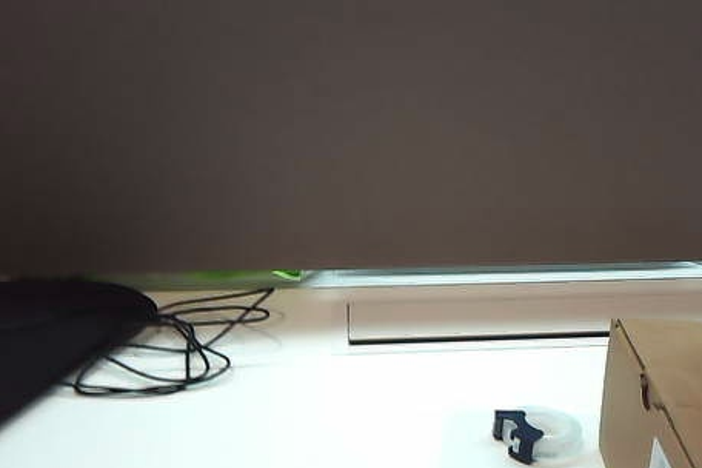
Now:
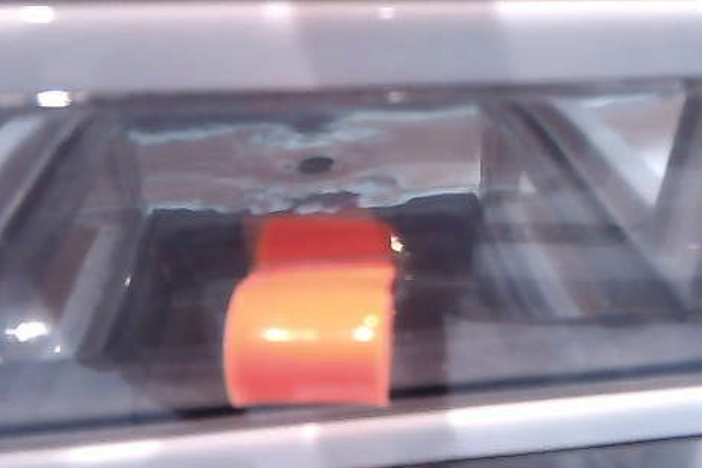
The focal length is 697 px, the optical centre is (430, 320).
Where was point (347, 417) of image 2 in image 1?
out of view
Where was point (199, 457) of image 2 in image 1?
out of view
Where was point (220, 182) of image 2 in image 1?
out of view
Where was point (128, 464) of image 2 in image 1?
out of view
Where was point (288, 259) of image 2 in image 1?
out of view
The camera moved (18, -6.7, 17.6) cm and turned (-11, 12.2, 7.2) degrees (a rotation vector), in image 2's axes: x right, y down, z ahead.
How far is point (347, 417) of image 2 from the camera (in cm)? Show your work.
In image 1: out of view, so can't triangulate
Estimated depth: about 9.9 cm
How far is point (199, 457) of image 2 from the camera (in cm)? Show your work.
In image 1: out of view, so can't triangulate
Estimated depth: about 9.9 cm
